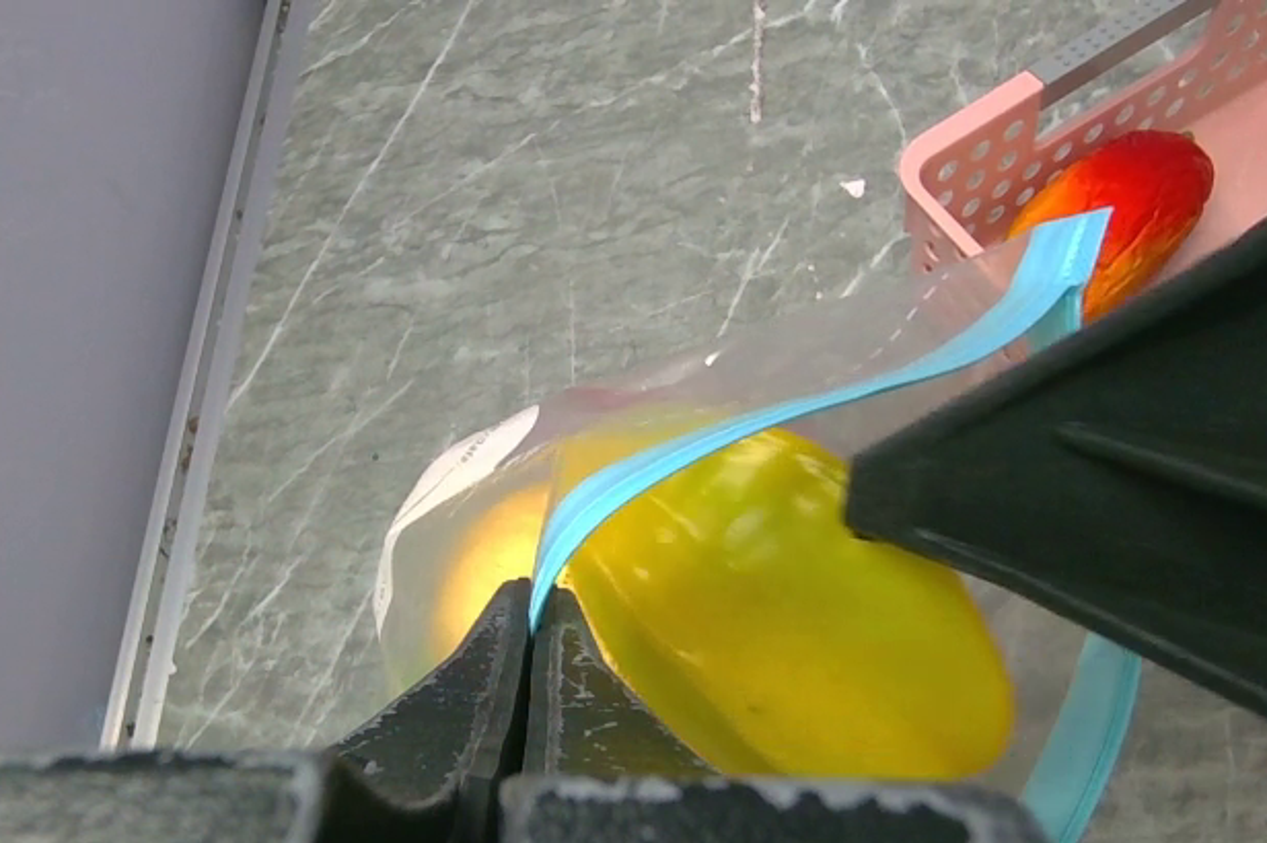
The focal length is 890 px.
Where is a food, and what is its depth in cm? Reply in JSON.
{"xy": [1142, 175], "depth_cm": 33.6}
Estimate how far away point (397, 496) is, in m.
0.423
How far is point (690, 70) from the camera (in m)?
0.474
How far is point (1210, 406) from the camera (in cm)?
10.6
